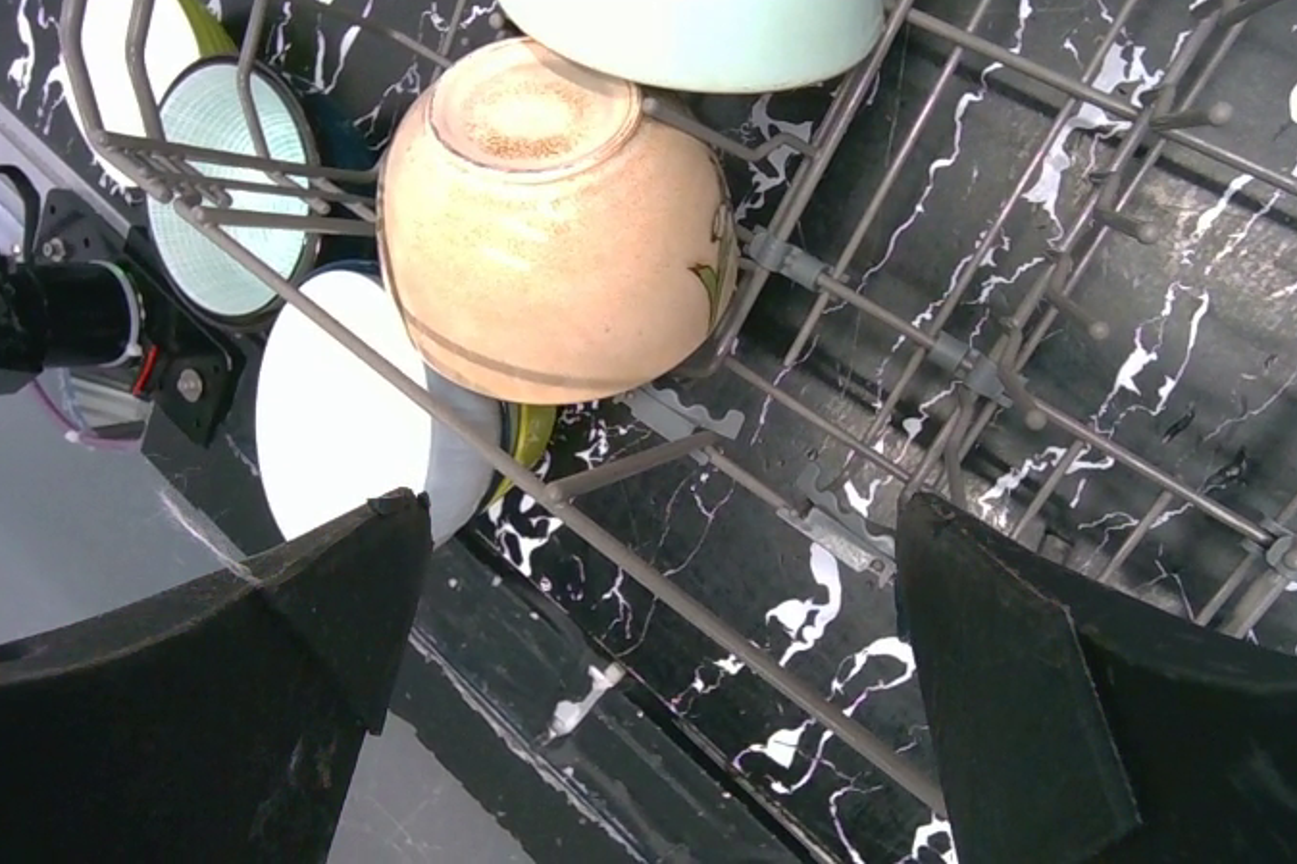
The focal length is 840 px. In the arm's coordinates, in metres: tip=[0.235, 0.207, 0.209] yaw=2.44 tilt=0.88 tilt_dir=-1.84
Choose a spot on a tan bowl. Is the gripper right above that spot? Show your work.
Tan bowl: at (559, 243)
Where the gripper would land: (896, 410)
Gap right in the picture ~ -0.059 m
Gap up in the picture ~ 0.054 m
Picture right, in the arm's axes = (cos(yaw), sin(yaw)) = (cos(2.44), sin(2.44)) = (-0.764, 0.645)
Picture up, in the arm's axes = (-sin(yaw), cos(yaw)) = (-0.645, -0.764)
Move = gap right * picture right + gap up * picture up = -0.059 * (-0.764, 0.645) + 0.054 * (-0.645, -0.764) = (0.010, -0.079) m
Goal = tip + move = (0.235, 0.207) + (0.010, -0.079) = (0.245, 0.128) m
Length of the move = sqrt(0.010**2 + (-0.079)**2) = 0.080 m
Lined up (within 0.02 m)? 0.080 >= 0.02, so no
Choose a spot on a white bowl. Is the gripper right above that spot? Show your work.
White bowl: at (689, 16)
Where the gripper would land: (896, 410)
Gap right in the picture ~ -0.028 m
Gap up in the picture ~ 0.111 m
Picture right, in the arm's axes = (cos(yaw), sin(yaw)) = (cos(2.44), sin(2.44)) = (-0.764, 0.645)
Picture up, in the arm's axes = (-sin(yaw), cos(yaw)) = (-0.645, -0.764)
Move = gap right * picture right + gap up * picture up = -0.028 * (-0.764, 0.645) + 0.111 * (-0.645, -0.764) = (-0.050, -0.103) m
Goal = tip + move = (0.235, 0.207) + (-0.050, -0.103) = (0.185, 0.104) m
Length of the move = sqrt((-0.050)**2 + (-0.103)**2) = 0.114 m
Lined up (within 0.02 m)? 0.114 >= 0.02, so no
